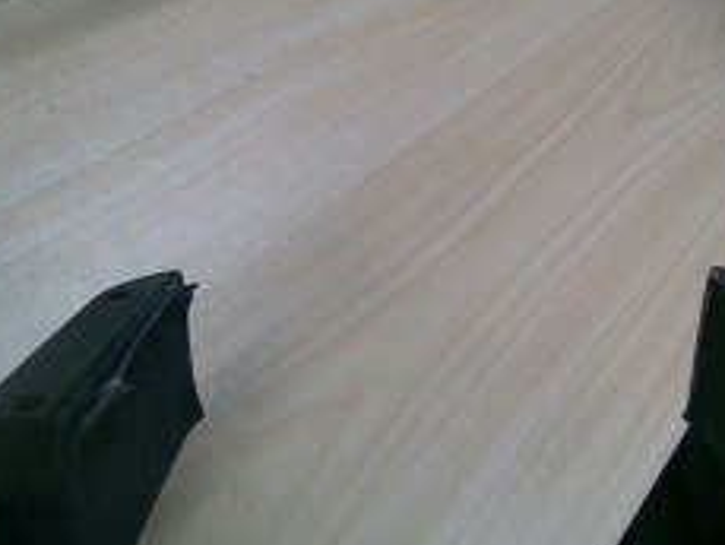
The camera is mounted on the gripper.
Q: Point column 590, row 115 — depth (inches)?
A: 8.6
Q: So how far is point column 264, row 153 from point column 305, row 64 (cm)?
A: 3.1
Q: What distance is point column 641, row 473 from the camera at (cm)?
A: 17.5
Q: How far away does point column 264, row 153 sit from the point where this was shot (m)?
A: 0.168
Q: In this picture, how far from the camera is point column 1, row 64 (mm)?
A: 150
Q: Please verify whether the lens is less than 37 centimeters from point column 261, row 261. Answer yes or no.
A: Yes.
